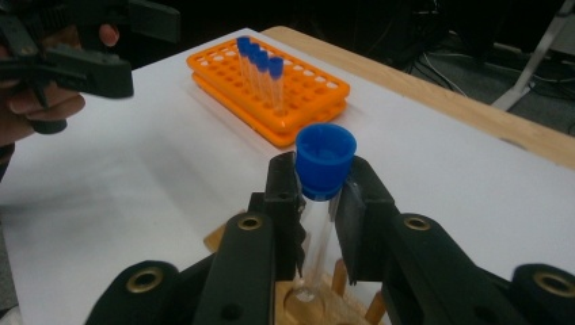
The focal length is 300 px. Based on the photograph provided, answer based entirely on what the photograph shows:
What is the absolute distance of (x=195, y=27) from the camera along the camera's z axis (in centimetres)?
120.7

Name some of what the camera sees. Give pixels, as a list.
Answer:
- clear test tube (312, 237)

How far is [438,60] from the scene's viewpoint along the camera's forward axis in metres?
1.771

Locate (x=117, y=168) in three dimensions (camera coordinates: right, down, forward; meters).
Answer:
(-0.210, 0.007, 0.364)

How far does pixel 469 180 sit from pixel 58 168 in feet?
1.617

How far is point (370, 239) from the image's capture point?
77 millimetres

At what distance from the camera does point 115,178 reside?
353mm

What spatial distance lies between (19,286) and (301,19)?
1642 mm

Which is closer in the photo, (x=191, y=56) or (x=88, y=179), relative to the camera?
(x=88, y=179)

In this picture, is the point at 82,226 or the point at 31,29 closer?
the point at 31,29

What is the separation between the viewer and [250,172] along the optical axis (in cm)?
34.9

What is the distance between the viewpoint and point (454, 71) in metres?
1.674

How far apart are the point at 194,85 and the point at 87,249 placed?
11.76 inches

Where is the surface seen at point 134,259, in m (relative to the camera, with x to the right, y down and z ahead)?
(-0.144, 0.092, 0.278)

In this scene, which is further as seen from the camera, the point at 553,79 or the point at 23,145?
the point at 553,79

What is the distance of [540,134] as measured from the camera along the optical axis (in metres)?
0.398

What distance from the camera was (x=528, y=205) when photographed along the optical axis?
0.978 ft

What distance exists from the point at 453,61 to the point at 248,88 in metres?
1.793
